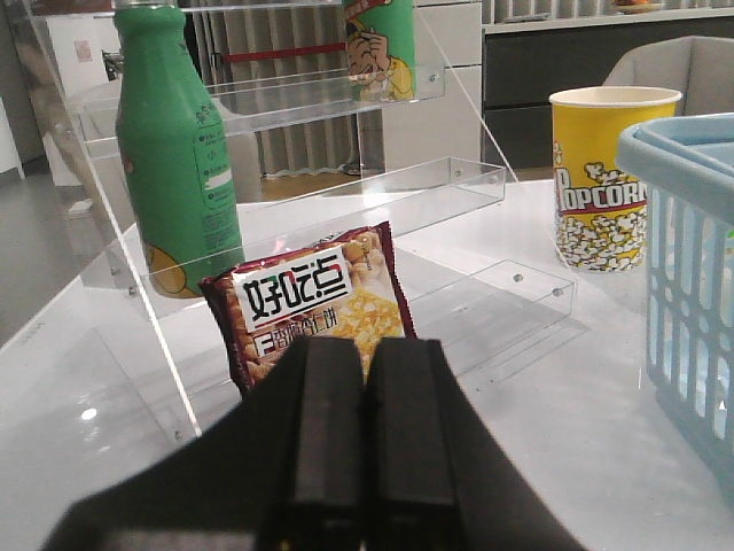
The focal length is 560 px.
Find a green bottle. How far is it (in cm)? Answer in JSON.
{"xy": [176, 150], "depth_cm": 34.2}
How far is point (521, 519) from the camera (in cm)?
6.9
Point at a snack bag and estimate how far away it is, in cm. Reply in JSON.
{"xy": [315, 303], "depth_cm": 37.0}
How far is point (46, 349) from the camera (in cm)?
53.6
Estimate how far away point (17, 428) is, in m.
0.425
